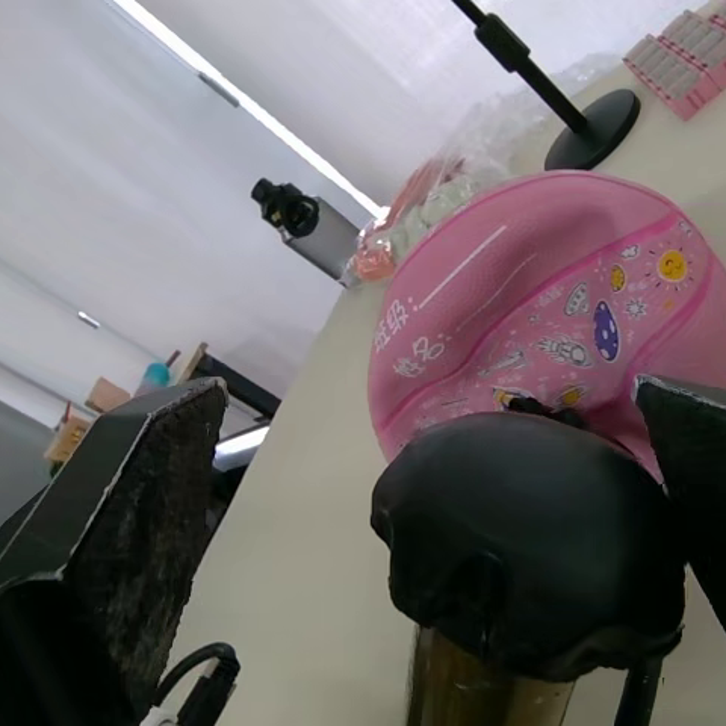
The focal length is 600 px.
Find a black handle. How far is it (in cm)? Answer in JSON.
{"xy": [533, 539], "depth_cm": 6.7}
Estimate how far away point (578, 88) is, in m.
0.614
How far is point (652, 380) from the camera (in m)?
0.093
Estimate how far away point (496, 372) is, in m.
0.270
